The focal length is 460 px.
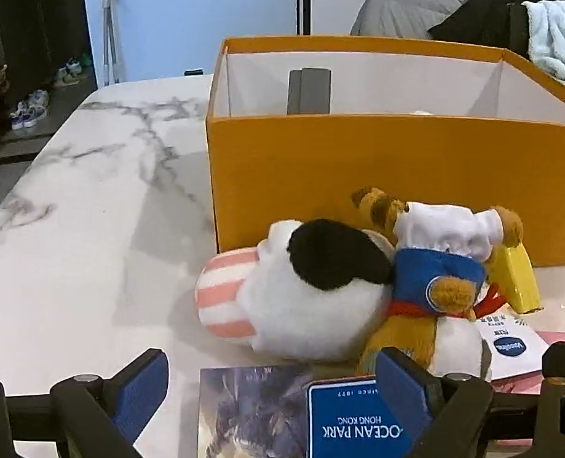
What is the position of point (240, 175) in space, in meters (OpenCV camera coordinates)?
(-0.021, -0.027, 0.226)

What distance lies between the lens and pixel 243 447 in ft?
0.535

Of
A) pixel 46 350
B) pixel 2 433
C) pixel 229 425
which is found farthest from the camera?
pixel 46 350

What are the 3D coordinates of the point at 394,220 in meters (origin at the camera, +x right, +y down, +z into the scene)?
(0.044, -0.004, 0.176)

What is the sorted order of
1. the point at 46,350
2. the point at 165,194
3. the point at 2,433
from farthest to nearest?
the point at 165,194, the point at 46,350, the point at 2,433

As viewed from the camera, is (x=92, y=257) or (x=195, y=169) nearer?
(x=92, y=257)

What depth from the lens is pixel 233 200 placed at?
23.5 centimetres

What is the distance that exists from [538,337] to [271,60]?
0.998ft

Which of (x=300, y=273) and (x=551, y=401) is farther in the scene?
(x=300, y=273)

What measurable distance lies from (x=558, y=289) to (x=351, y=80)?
237 millimetres

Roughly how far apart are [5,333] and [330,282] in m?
0.204

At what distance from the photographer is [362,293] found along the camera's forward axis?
0.571 ft

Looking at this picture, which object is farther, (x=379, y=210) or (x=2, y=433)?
(x=379, y=210)

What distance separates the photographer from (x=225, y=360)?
0.734ft

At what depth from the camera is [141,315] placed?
253 mm

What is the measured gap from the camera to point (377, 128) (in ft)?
0.653

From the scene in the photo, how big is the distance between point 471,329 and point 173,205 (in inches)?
10.02

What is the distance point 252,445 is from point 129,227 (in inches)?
8.38

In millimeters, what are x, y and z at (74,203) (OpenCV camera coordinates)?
(-178, -24, 364)

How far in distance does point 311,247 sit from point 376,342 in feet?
0.147

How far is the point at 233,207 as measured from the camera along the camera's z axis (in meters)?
0.238

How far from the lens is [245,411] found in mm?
175

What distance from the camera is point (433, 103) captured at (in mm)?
374
